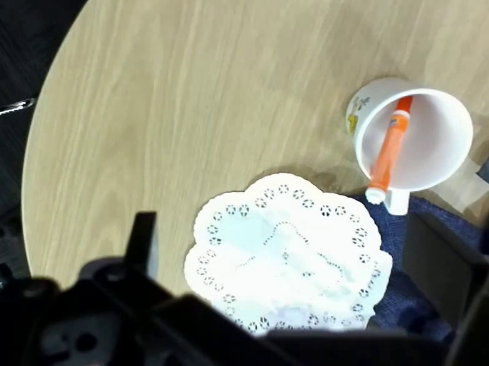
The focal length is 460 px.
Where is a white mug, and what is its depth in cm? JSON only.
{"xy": [436, 142], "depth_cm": 42.6}
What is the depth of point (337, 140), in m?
0.49
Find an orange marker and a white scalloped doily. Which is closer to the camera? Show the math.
Orange marker: at (400, 119), depth ≈ 42.8 cm
White scalloped doily: at (288, 264), depth ≈ 53.7 cm
Comparison: 42.8 < 53.7
Answer: orange marker
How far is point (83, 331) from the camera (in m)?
0.11
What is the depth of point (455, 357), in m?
0.08
